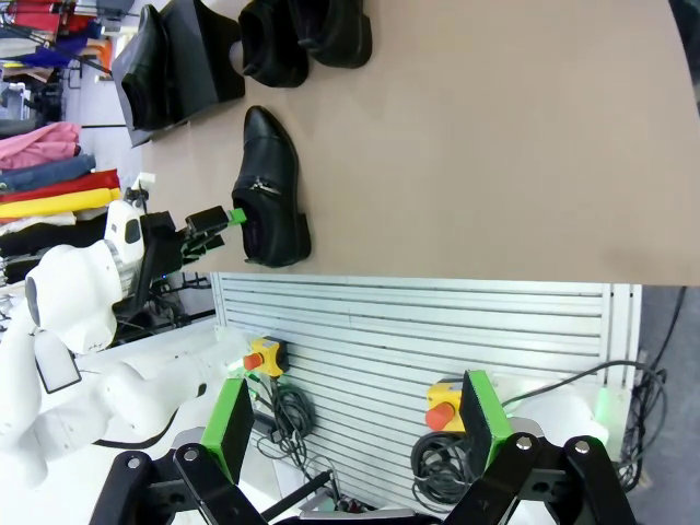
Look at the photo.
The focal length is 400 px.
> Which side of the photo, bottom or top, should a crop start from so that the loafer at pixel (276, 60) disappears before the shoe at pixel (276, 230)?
top
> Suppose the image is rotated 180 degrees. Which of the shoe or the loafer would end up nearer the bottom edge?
the loafer
